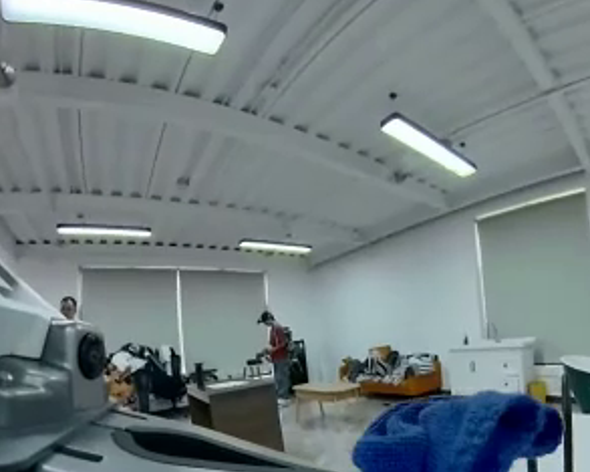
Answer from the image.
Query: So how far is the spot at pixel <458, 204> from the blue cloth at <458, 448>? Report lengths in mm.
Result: That's roughly 4407 mm.
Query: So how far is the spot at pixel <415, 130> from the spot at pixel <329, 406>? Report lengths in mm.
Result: That's roughly 3724 mm.
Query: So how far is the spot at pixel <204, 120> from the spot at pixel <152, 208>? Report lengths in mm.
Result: That's roughly 2116 mm.
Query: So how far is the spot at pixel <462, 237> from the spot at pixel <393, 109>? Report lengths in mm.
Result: That's roughly 2209 mm.
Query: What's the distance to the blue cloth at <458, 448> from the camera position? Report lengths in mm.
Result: 54 mm or so.
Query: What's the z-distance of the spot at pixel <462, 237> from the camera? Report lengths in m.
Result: Its depth is about 3.921 m.
